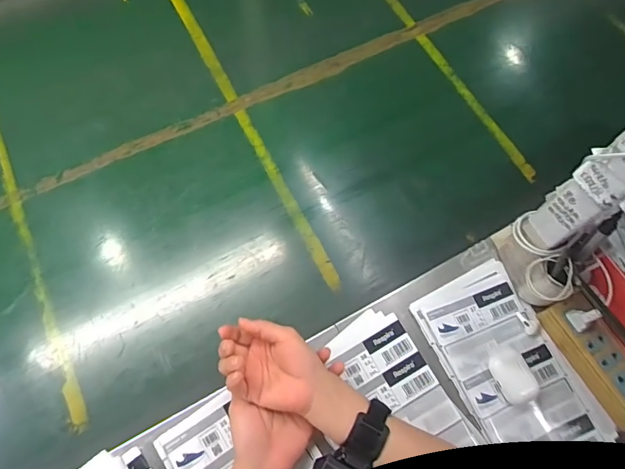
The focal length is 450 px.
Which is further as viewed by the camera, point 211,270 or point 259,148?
point 259,148

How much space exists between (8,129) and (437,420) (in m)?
0.721

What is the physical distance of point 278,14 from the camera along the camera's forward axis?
107.1cm

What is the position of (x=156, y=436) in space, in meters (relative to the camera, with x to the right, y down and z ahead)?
(-0.173, 0.224, 0.499)

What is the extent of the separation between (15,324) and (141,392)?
189 millimetres

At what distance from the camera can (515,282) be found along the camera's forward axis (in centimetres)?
57.5

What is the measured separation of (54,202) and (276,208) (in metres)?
0.311

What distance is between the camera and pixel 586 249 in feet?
1.694

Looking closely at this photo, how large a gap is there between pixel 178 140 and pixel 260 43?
0.591m

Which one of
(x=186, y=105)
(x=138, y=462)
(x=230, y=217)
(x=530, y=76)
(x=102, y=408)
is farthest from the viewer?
(x=530, y=76)

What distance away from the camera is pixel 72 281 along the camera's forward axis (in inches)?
23.28

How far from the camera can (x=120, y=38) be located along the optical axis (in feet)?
2.481

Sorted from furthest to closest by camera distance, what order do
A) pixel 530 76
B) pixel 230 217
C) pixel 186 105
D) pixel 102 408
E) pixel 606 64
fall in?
pixel 530 76 > pixel 606 64 > pixel 186 105 > pixel 230 217 > pixel 102 408

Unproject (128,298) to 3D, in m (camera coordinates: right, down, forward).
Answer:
(-0.241, 0.084, 0.589)

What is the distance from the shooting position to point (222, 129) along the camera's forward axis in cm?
68.7

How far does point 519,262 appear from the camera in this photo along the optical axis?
1.840ft

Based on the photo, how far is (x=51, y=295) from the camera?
582mm

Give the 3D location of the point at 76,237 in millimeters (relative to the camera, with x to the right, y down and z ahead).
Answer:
(-322, 4, 613)

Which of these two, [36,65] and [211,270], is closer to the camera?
[211,270]

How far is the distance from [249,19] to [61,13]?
47.4 centimetres

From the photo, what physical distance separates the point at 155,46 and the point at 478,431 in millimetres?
741

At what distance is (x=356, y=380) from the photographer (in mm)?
527

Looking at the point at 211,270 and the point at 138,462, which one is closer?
the point at 138,462
